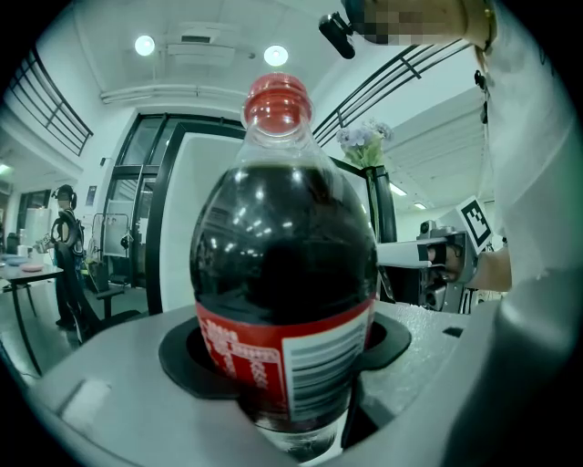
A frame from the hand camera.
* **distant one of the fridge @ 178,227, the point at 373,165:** The point at 373,165
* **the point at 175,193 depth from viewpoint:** 15 cm
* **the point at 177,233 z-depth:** 17 cm
